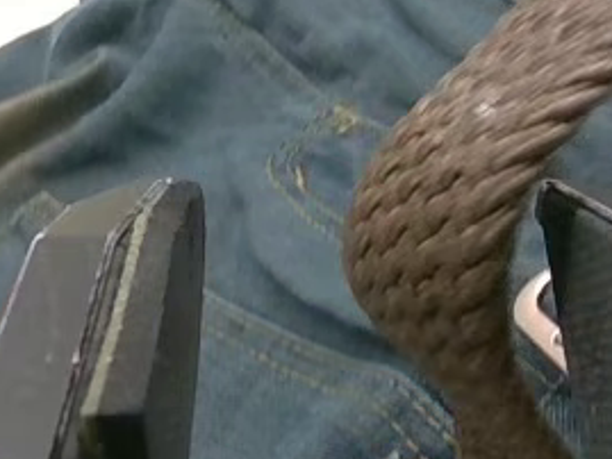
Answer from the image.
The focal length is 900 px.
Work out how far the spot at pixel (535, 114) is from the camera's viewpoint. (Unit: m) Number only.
0.089

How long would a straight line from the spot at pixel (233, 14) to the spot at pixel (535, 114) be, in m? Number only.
0.289

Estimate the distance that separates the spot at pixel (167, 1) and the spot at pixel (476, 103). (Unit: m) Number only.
0.299

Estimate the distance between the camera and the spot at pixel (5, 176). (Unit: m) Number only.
0.338

